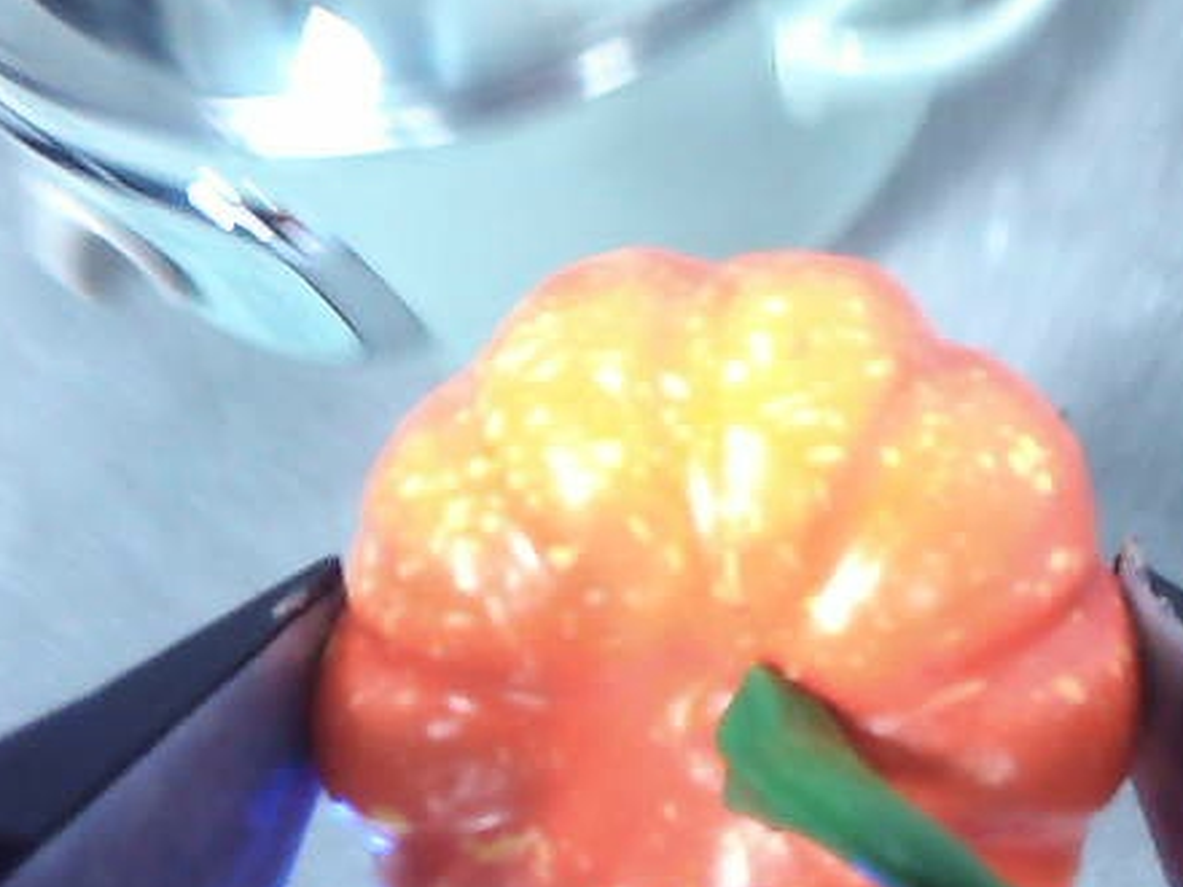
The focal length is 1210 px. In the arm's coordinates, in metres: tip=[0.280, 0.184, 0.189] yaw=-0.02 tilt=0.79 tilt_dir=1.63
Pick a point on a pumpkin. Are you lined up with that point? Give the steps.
Pumpkin: pixel (721, 616)
Spot straight below the gripper: (727, 590)
Gap right in the picture ≈ 0.002 m
Gap up in the picture ≈ -0.009 m
Picture right, in the arm's axes = (cos(yaw), sin(yaw)) = (cos(-0.02), sin(-0.02)) = (1.000, -0.020)
Picture up, in the arm's axes = (-sin(yaw), cos(yaw)) = (0.020, 1.000)
Move = gap right × picture right + gap up × picture up = 0.002 × (1.000, -0.020) + (-0.009) × (0.020, 1.000) = (0.002, -0.009) m
Target = tip + move = (0.280, 0.184) + (0.002, -0.009) = (0.282, 0.175) m
Distance to move = √(0.002² + (-0.009)²) = 0.009 m
Lined up (within 0.02 m)? 0.009 < 0.02, so yes
